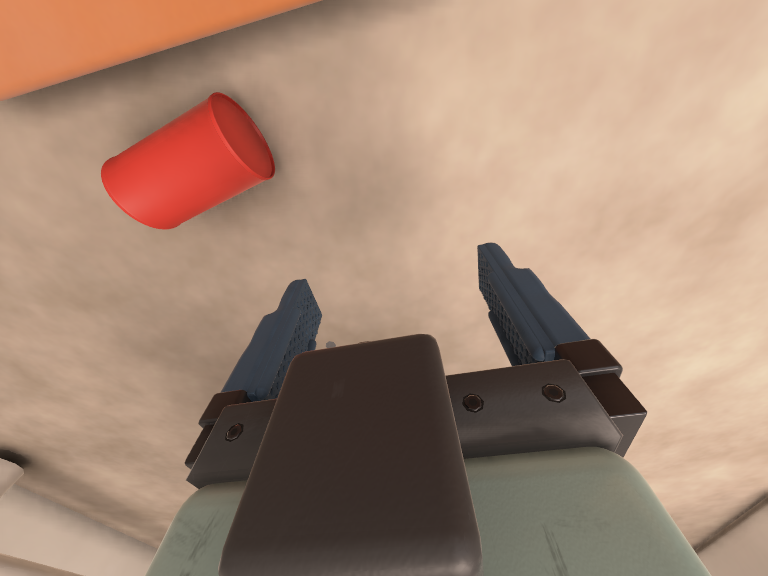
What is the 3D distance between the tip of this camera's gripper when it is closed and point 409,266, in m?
0.20

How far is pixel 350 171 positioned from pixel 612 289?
0.37 metres

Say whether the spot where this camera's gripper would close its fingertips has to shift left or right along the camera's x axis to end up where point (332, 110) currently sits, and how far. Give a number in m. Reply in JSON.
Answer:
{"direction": "left", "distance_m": 0.053}

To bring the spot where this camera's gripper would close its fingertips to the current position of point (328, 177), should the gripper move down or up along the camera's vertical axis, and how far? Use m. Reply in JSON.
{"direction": "up", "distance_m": 0.113}

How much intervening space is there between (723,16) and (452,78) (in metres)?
0.22

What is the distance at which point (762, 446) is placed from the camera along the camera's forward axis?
1.963ft

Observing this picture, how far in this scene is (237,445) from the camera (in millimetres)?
68

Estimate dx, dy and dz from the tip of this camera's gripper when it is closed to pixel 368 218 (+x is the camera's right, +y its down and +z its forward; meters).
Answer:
(-0.023, -0.076, 0.157)

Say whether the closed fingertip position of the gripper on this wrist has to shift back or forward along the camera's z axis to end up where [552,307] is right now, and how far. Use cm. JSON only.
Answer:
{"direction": "back", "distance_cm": 6.2}

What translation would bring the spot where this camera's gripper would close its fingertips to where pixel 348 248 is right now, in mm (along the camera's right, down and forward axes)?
(-49, -45, 178)

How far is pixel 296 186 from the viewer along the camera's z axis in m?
0.30

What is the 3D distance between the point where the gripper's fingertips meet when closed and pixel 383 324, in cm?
25.3

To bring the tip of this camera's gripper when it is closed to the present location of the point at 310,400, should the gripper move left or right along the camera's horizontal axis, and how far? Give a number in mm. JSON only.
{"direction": "left", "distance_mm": 18}

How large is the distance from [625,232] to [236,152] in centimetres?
41.8

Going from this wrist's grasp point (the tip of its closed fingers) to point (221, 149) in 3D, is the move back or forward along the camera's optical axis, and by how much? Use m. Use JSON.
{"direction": "forward", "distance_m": 0.055}

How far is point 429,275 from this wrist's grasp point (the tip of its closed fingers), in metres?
0.21

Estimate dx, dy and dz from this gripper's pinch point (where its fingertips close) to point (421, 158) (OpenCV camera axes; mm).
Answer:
(33, -129, 122)

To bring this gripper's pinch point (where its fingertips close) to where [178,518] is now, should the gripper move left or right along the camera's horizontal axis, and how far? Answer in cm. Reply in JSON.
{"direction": "left", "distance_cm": 4.8}

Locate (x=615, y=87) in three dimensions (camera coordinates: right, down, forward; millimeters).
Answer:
(208, -180, 248)

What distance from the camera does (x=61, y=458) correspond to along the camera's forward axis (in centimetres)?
62.9
